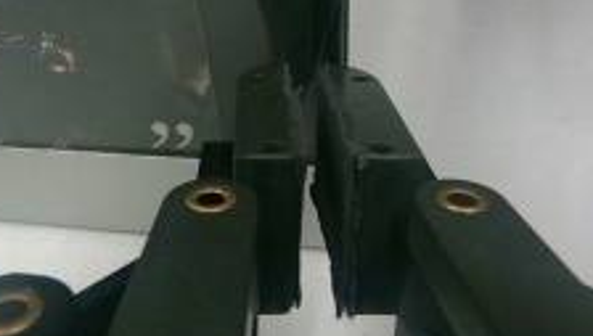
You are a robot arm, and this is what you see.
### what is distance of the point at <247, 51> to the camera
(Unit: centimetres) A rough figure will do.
10 cm

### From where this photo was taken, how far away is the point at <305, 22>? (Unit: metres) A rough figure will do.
0.09 m

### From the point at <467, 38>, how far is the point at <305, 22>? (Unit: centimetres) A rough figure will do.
10 cm

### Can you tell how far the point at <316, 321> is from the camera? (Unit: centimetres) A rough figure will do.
13 cm

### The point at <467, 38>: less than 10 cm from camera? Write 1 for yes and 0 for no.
0

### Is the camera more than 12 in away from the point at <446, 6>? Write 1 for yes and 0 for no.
0

